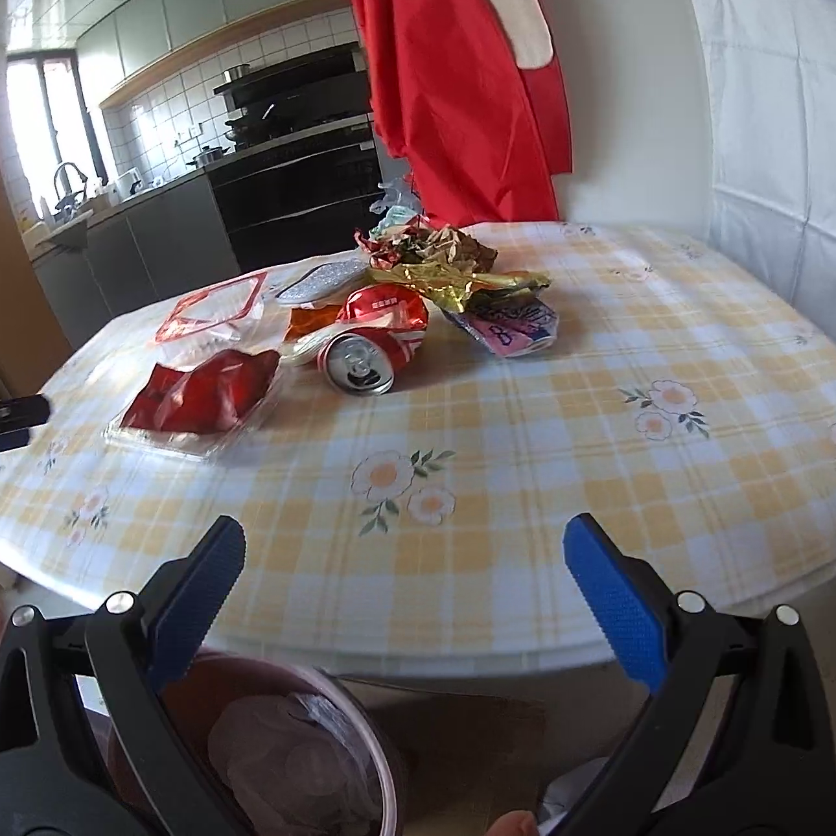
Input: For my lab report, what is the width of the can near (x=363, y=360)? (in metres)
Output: Looks like 0.055 metres.
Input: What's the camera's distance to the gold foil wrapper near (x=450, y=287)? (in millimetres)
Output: 310 millimetres, roughly.
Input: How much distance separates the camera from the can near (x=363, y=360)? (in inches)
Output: It's roughly 11.4 inches from the lens.
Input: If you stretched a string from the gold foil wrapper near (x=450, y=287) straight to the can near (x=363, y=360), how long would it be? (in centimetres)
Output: Estimated: 9.3 centimetres.
